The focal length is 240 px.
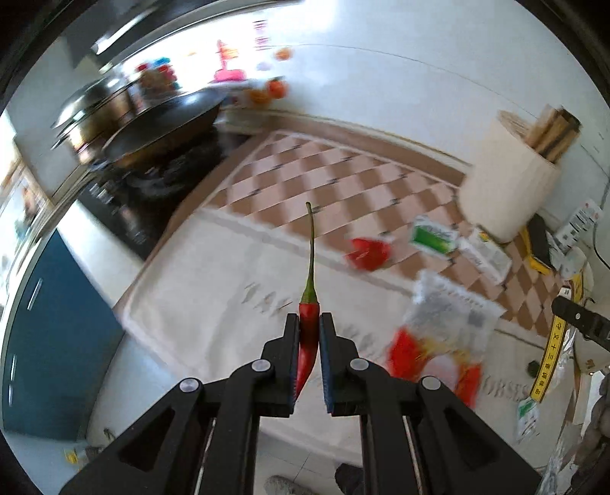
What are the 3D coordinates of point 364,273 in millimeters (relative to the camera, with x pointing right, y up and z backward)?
(82, -25, -312)

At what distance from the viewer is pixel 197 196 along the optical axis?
0.40m

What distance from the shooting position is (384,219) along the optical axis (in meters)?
0.36

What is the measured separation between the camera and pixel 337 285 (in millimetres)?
304

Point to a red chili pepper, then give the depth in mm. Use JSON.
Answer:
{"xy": [310, 305], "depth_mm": 123}

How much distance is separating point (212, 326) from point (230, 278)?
74mm

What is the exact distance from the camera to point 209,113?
13.28 inches

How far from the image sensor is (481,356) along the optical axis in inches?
9.45

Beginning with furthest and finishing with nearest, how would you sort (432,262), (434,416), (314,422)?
(432,262)
(314,422)
(434,416)

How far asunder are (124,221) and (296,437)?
0.51 meters

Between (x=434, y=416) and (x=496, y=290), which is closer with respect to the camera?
(x=434, y=416)

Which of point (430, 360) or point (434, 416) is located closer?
point (434, 416)

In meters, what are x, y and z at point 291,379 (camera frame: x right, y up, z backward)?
(-0.005, -0.045, -0.074)

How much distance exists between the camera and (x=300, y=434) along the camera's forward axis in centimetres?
21.0

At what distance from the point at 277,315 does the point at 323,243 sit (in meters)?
0.12

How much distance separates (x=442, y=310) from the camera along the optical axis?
278mm

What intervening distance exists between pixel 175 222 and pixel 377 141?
44.1 cm

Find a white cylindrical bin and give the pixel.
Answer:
[511,179]

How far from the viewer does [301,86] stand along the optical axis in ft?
1.37
